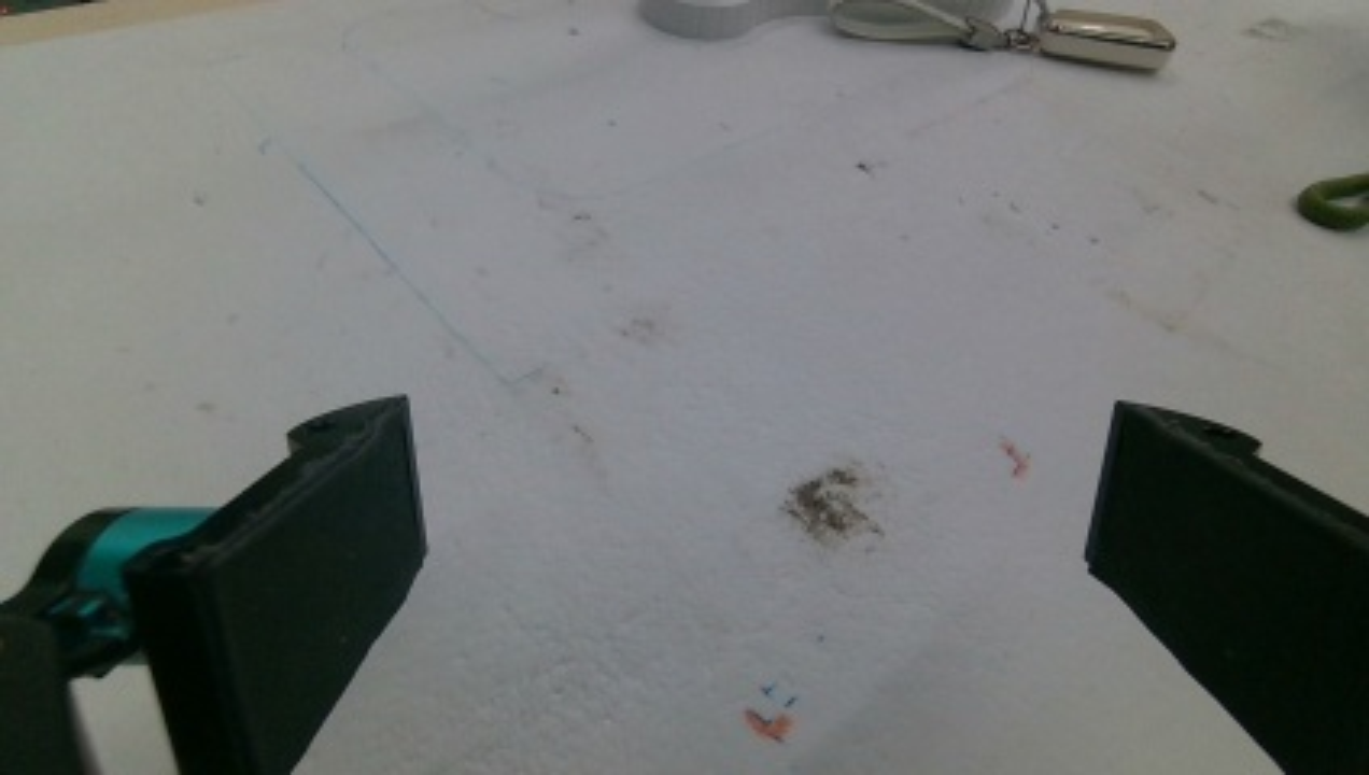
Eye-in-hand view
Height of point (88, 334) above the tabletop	0.0 cm
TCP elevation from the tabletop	5.5 cm
